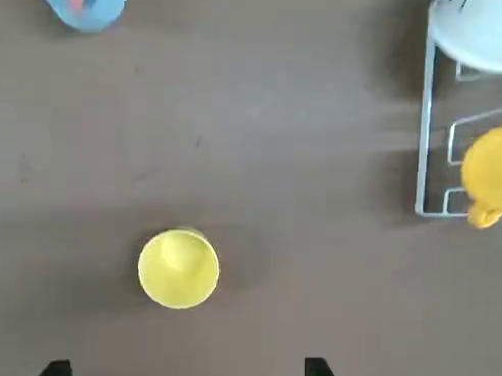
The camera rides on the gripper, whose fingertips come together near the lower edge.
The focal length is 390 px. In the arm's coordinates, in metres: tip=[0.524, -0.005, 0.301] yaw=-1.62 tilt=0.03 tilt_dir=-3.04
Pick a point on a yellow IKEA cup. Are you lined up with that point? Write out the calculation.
Yellow IKEA cup: pixel (179, 261)
Spot straight below the gripper: (205, 234)
Gap right in the image ~ -0.029 m
Gap up in the image ~ -0.027 m
Image right, in the arm's axes = (cos(yaw), sin(yaw)) = (cos(-1.62), sin(-1.62)) = (-0.049, -0.999)
Image up, in the arm's axes = (-sin(yaw), cos(yaw)) = (0.999, -0.049)
Move = gap right * image right + gap up * image up = -0.029 * (-0.049, -0.999) + (-0.027) * (0.999, -0.049) = (-0.026, 0.030) m
Goal = tip + move = (0.524, -0.005) + (-0.026, 0.030) = (0.498, 0.025) m
Length of the move = sqrt((-0.026)**2 + 0.030**2) = 0.040 m
Lined up (within 0.02 m)? 0.040 >= 0.02, so no
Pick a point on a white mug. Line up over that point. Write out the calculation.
White mug: pixel (484, 21)
Spot straight below the gripper: (205, 234)
Gap right in the image ~ 0.218 m
Gap up in the image ~ 0.184 m
Image right, in the arm's axes = (cos(yaw), sin(yaw)) = (cos(-1.62), sin(-1.62)) = (-0.049, -0.999)
Image up, in the arm's axes = (-sin(yaw), cos(yaw)) = (0.999, -0.049)
Move = gap right * image right + gap up * image up = 0.218 * (-0.049, -0.999) + 0.184 * (0.999, -0.049) = (0.173, -0.227) m
Goal = tip + move = (0.524, -0.005) + (0.173, -0.227) = (0.697, -0.232) m
Length of the move = sqrt(0.173**2 + (-0.227)**2) = 0.285 m
Already lined up (within 0.02 m)? 0.285 >= 0.02, so no
